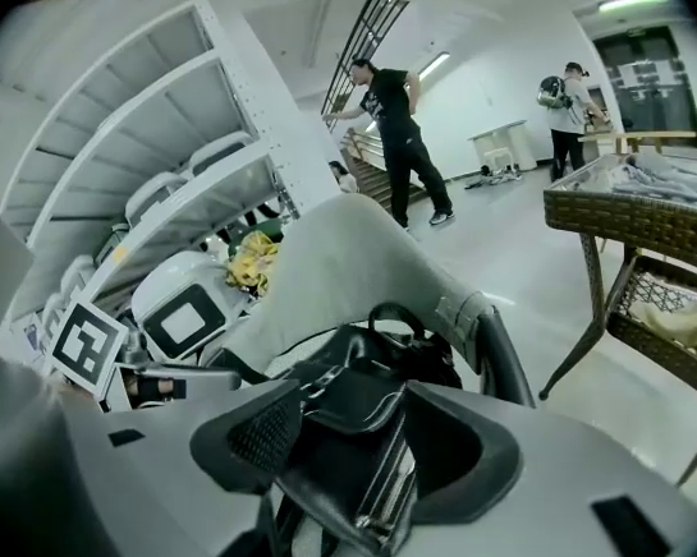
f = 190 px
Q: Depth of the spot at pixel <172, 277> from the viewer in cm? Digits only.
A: 42.3
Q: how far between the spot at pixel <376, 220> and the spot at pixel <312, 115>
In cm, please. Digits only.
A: 376.6
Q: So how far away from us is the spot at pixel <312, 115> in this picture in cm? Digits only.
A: 280.1
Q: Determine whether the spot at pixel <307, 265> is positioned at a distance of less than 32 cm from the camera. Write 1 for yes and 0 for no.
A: 0
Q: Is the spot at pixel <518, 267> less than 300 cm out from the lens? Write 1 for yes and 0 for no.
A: 1
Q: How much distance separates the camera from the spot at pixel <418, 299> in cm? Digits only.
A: 26.1
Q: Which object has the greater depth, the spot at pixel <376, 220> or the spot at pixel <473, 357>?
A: spot at pixel <376, 220>
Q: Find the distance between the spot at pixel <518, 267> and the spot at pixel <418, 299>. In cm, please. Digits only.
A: 135.8
